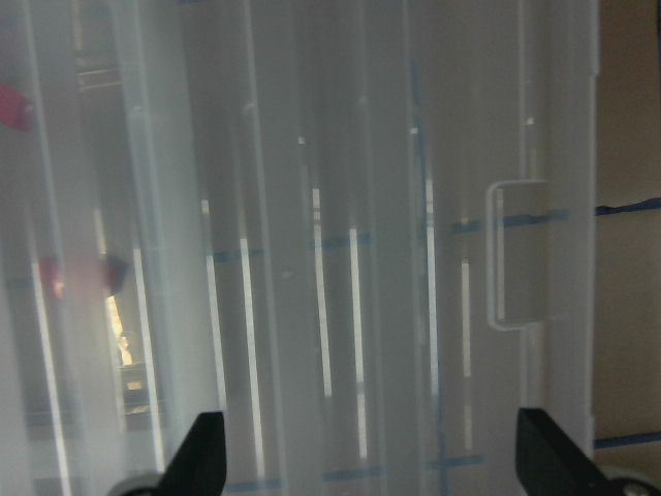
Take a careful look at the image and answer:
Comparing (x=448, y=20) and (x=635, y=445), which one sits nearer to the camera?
(x=448, y=20)

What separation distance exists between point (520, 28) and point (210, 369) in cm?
43.3

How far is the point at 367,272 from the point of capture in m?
0.46

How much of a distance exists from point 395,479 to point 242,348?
0.679ft

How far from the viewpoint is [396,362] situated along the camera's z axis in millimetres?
472

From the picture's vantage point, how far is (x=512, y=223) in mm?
455

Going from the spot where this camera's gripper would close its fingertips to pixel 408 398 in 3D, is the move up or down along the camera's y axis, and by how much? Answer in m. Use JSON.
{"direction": "down", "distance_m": 0.093}

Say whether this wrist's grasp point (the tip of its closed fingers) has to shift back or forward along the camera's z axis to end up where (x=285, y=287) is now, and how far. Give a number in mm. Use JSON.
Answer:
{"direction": "forward", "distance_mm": 302}

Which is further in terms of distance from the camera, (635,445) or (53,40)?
(635,445)

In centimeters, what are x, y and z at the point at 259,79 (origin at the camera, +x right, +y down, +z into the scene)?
(-7.0, -15.2, 43.7)

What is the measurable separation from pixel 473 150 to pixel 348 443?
1.031 feet

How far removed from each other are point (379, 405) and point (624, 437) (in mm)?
252

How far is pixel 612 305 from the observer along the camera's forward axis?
1.525 ft

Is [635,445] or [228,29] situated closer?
[228,29]

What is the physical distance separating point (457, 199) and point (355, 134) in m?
0.11

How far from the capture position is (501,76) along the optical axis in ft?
1.43

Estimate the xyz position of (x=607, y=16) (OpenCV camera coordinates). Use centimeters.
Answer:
(24.6, -20.7, 43.0)

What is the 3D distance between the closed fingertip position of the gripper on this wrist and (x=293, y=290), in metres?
0.31

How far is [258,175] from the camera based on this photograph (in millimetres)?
448

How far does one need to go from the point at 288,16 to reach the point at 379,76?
0.322 ft

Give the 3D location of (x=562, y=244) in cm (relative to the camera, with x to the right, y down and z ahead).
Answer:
(21.6, 0.0, 45.7)

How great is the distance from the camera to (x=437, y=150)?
446 mm

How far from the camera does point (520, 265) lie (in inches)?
18.10

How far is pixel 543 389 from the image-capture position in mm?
476

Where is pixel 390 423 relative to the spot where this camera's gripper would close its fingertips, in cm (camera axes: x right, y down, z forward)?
(4.4, 11.9, 32.1)
